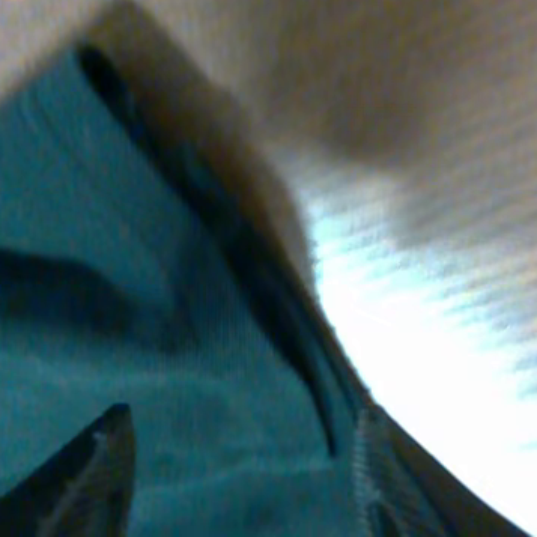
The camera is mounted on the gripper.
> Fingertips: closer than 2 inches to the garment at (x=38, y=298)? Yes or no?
No.
